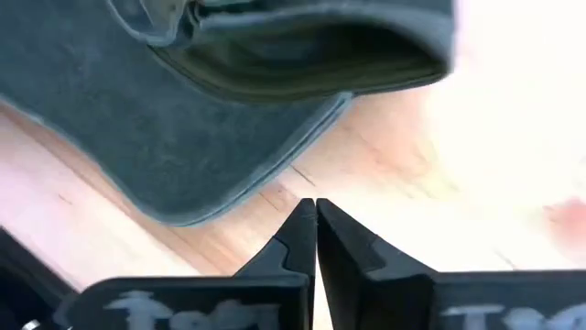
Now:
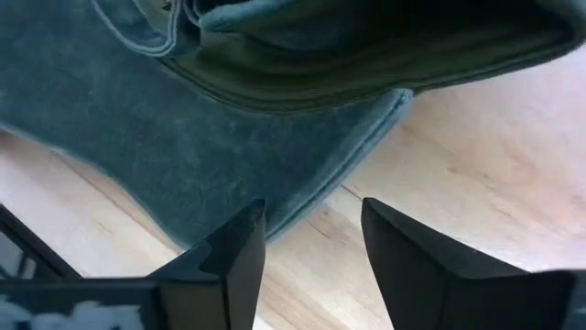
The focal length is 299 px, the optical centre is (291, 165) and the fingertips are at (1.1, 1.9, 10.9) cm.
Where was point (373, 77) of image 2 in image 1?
[326, 83]
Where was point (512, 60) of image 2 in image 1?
[412, 81]
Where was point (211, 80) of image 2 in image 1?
[196, 72]
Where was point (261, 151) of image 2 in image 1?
[233, 133]
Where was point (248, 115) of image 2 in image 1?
[225, 104]
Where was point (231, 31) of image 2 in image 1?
[221, 36]
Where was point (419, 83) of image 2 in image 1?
[358, 89]
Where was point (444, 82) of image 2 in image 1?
[374, 91]
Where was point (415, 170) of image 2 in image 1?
[349, 158]
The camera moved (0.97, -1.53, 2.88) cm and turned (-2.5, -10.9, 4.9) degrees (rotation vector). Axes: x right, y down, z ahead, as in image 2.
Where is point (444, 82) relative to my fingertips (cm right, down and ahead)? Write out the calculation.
Match in image 1: (374, 91)
Lens distortion: small, but the point shifts too little to triangulate reliably
Estimated depth ≈ 10.0 cm
Right of the camera = (x - centre x) * depth / focal length = (444 - 291) * 10.0 / 299 = 5.1 cm
Down from the camera = (y - centre y) * depth / focal length = (82 - 165) * 10.0 / 299 = -2.8 cm
Offset = (right, down, depth) - fingertips = (5.1, -2.8, 10.0) - (1.1, 1.9, 10.9) = (4.0, -4.7, -0.9) cm
Would the fingertips close on that exact spot? no
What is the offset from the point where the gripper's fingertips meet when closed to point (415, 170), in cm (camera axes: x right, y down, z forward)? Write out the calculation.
Match in image 1: (349, 158)
Lens distortion: small
With the camera's turn undone = (349, 158) rotated by (2.5, 10.9, -4.9) degrees = (410, 136)
Disparity in y = 136 - 170 = -34 px
Pixels from centre = 136 - 165 = -29 px
Depth = (focal length * move down - pixels from centre * move ahead) / disparity = (299 * (-1.53) - (-29) * 2.88) / (-34) = (-457.47 - (-83.52)) / (-34) = -373.95 / (-34) = 11.0 cm
Right of the camera = (x - centre x) * depth / focal length = (415 - 291) * 11.0 / 299 = 4.6 cm
Down from the camera = (y - centre y) * depth / focal length = (170 - 165) * 11.0 / 299 = 0.2 cm
Offset = (right, down, depth) - fingertips = (4.6, 0.2, 11.0) - (1.1, 1.9, 10.9) = (3.5, -1.7, 0.1) cm
Would the fingertips close on that exact spot? maybe
